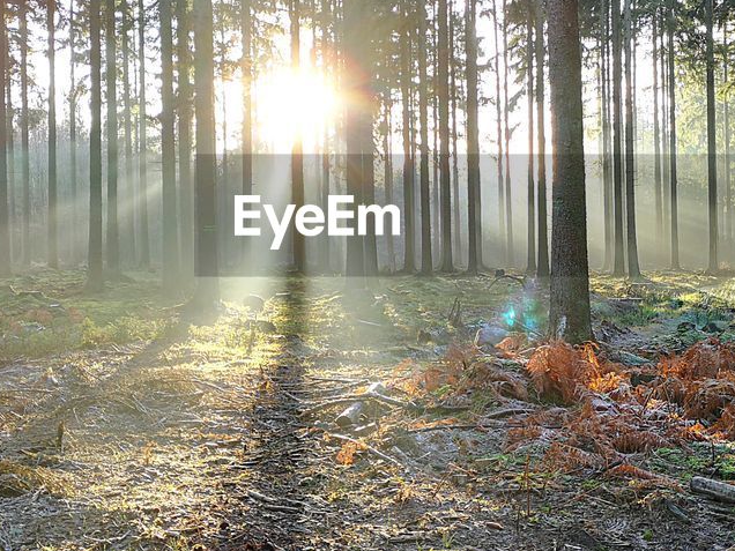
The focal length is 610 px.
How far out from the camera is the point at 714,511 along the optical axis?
13.7 ft

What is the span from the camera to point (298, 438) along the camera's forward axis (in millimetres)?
6281

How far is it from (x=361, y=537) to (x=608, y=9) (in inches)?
901

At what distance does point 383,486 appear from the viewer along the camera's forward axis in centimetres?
498

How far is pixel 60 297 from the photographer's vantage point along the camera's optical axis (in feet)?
56.3

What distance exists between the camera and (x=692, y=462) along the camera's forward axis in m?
5.00

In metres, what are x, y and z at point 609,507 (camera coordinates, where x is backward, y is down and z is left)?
(-4.36, 1.61, -1.73)

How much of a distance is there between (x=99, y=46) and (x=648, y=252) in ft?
148

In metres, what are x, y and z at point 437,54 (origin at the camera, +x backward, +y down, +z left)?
(-23.29, -8.87, -2.86)

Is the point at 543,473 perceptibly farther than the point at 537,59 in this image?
No

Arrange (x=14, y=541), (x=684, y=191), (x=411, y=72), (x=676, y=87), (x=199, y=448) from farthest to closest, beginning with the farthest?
(x=684, y=191), (x=676, y=87), (x=411, y=72), (x=199, y=448), (x=14, y=541)

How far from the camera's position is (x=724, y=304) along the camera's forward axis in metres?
14.2

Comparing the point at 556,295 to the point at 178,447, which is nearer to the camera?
the point at 178,447

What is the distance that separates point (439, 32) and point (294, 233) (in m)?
9.44

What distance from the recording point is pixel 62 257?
46294 millimetres

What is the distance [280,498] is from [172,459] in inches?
56.5

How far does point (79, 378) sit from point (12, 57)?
20.8 metres

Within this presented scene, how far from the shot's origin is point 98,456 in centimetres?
579

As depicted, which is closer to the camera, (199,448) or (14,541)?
(14,541)

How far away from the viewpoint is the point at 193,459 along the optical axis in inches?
228

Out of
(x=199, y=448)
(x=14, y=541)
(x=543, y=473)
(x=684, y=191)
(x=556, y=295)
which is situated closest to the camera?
(x=14, y=541)

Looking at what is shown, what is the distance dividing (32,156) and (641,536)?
255ft

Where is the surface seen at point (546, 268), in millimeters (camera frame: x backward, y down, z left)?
(-21302, -350, -6443)
